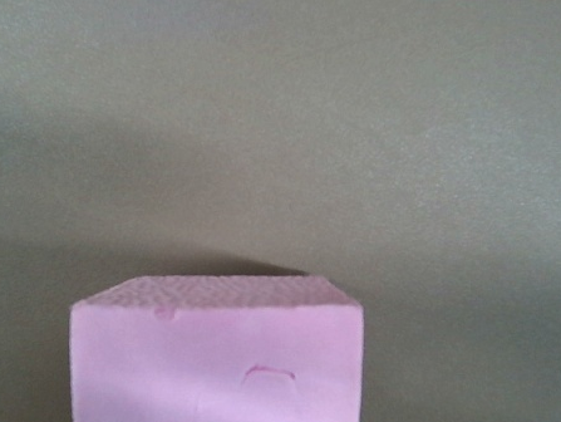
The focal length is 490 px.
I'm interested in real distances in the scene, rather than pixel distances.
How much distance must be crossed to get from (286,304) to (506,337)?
4.24 inches

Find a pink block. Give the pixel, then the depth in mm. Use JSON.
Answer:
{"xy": [217, 396], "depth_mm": 95}

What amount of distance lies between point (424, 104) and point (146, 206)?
95 millimetres

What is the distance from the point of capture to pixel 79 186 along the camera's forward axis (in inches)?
5.95

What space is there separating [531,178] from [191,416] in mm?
135

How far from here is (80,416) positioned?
9.3cm

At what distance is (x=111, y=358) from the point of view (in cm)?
9.3

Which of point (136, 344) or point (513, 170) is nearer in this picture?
point (136, 344)

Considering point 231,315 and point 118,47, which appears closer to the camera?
point 231,315

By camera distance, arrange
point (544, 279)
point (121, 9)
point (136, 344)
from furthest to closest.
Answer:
point (544, 279) → point (121, 9) → point (136, 344)

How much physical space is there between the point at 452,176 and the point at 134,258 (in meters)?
0.107

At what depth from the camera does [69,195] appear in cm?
15.1

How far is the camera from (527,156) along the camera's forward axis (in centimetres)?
16.6

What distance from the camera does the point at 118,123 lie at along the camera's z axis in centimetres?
15.1

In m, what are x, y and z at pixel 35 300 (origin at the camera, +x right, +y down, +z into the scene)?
(-0.080, 0.029, 0.153)

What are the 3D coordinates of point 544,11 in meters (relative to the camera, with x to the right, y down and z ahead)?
(0.083, -0.063, 0.162)

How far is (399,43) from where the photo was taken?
0.158 meters

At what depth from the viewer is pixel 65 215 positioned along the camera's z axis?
0.497ft
